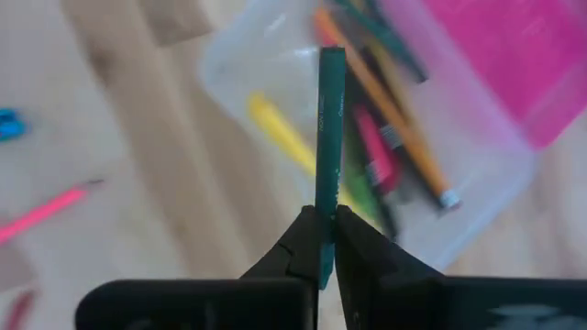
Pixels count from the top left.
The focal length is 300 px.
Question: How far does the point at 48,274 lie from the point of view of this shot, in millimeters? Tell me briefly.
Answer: The distance between the lens and the point at 48,274 is 202 millimeters.

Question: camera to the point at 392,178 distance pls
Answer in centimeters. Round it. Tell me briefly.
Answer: Measured from the camera, the point at 392,178 is 22 centimeters away.

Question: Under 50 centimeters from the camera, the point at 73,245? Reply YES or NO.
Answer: YES.

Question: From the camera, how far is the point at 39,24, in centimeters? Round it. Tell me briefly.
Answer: Looking through the camera, the point at 39,24 is about 18 centimeters away.

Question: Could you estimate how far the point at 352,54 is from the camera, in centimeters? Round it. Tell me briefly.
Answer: The estimated depth of the point at 352,54 from the camera is 21 centimeters.

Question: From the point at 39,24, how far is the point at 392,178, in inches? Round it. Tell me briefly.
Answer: The estimated distance from the point at 392,178 to the point at 39,24 is 10 inches.

